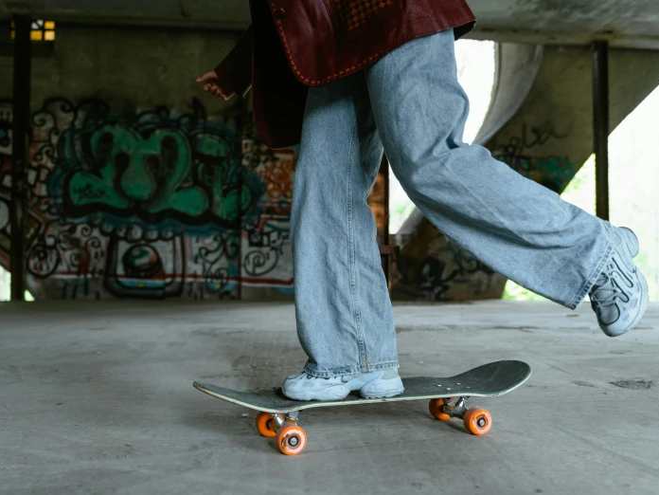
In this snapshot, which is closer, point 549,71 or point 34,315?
point 34,315

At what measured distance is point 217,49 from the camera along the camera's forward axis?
31.8ft

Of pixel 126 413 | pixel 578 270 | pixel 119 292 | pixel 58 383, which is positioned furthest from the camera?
pixel 119 292

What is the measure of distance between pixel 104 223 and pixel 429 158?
8.74 metres

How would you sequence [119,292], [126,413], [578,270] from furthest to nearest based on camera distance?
1. [119,292]
2. [126,413]
3. [578,270]

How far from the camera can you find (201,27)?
9471 mm

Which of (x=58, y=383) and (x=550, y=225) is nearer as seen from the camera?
(x=550, y=225)

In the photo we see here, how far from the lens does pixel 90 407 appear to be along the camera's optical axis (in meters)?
1.91

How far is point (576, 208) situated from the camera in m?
1.39

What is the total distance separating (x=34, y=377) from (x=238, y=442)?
1.34m

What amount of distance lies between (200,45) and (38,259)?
13.5 ft

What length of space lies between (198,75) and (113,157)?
1815 mm

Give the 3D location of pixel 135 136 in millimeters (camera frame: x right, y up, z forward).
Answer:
(-2986, 1717, 9480)

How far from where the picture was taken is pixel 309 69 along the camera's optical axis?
1508 millimetres

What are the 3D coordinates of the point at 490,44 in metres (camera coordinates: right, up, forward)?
(6.35, 7.99, 23.95)

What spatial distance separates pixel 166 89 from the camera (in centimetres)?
962

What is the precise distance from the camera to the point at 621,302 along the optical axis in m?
1.37

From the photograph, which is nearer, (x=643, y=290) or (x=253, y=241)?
(x=643, y=290)

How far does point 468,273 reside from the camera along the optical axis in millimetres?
9878

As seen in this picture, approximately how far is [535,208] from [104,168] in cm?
898

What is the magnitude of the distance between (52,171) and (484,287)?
6997 millimetres

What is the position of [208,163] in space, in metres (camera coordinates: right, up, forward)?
(-1.88, 1.31, 9.57)

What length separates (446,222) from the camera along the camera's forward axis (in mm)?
1464
